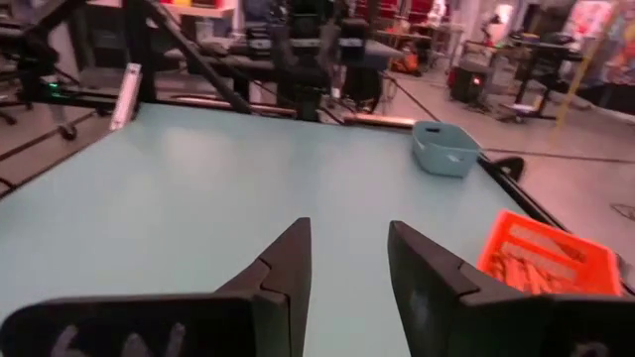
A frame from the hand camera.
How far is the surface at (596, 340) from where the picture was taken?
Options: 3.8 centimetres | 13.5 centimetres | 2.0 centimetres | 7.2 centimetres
3.8 centimetres
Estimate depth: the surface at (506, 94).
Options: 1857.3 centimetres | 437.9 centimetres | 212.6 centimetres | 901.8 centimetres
437.9 centimetres
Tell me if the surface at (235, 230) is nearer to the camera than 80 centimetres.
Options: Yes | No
Yes
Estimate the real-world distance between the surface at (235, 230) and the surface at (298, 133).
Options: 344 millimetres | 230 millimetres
344 millimetres
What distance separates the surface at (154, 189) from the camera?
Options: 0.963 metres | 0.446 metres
0.446 metres
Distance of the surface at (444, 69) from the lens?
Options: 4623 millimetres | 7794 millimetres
4623 millimetres
